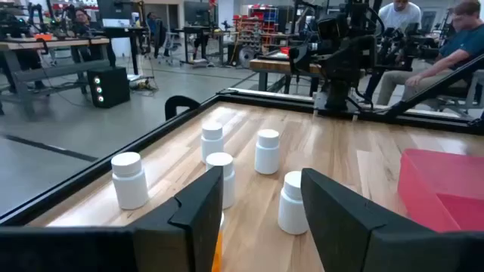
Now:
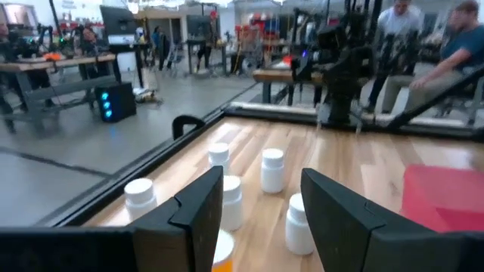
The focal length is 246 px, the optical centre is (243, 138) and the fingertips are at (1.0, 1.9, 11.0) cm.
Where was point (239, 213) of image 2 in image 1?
[231, 191]
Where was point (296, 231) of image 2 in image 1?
[290, 210]
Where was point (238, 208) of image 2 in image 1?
[230, 186]
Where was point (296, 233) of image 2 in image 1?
[290, 212]
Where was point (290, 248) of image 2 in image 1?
[282, 227]
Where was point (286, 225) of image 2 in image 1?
[280, 205]
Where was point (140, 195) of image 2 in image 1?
[127, 167]
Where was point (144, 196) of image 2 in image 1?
[131, 169]
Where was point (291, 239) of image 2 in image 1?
[284, 218]
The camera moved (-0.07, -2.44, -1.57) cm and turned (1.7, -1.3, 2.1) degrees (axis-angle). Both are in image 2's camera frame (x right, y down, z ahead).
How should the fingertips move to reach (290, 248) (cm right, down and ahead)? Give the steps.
In image 1: (282, 227)
Lens distortion: small, but the point shifts too little to triangulate reliably
Depth ≈ 31.6 cm
Right of the camera ≈ 6.0 cm
Down from the camera ≈ 14.4 cm
Offset = (right, down, depth) - fingertips = (6.0, 14.4, 31.6) - (1.0, 1.9, 11.0) = (5.0, 12.5, 20.6) cm
Between the fingers? no
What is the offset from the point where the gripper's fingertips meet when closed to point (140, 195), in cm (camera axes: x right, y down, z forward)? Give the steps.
In image 1: (127, 167)
Lens distortion: small
Without the rotation = (127, 167) rotated by (-1.7, 1.3, -2.1) degrees = (135, 178)
Shift in y = 178 - 195 = -17 px
Pixels from centre = 178 - 138 = 40 px
Depth = (focal length · move down - pixels from centre · move ahead) / shift = (246 · (-2.44) - 40 · (-1.57)) / (-17) = (-600.24 - (-62.8)) / (-17) = -537.44 / (-17) = 31.6 cm
Right of the camera ≈ -13.4 cm
Down from the camera ≈ 7.4 cm
Offset = (right, down, depth) - fingertips = (-13.4, 7.4, 31.6) - (1.0, 1.9, 11.0) = (-14.4, 5.5, 20.6) cm
Between the fingers? no
